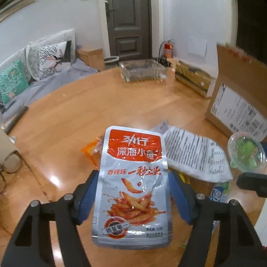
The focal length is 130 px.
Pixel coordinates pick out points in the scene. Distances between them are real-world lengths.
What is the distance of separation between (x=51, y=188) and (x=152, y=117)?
249mm

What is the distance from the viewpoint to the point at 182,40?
1.55m

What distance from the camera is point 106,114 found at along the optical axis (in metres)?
0.29

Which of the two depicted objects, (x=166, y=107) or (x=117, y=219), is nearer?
(x=117, y=219)

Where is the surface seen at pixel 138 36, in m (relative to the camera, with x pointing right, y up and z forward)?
(0.080, 1.734, 1.743)

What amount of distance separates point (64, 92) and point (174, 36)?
2163mm

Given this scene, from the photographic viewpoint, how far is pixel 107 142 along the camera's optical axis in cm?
13.2

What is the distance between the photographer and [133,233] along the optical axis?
0.260 ft

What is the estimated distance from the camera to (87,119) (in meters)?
0.28

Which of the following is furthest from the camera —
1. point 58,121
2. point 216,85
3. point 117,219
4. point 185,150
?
point 58,121

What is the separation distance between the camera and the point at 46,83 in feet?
2.85

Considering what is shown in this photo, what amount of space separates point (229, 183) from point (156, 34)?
97.04 inches

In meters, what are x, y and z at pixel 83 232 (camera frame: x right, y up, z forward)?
(-0.069, -0.134, 0.122)

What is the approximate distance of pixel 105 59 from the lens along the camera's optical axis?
1445 millimetres

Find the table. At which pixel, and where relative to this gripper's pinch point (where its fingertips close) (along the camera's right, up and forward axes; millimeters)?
(94, 106), offset (-105, 111, 190)

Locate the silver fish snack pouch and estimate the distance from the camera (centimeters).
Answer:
(133, 185), 10.8 centimeters

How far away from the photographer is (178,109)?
0.29m

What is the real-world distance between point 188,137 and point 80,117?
244mm

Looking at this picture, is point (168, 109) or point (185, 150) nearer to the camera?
point (185, 150)
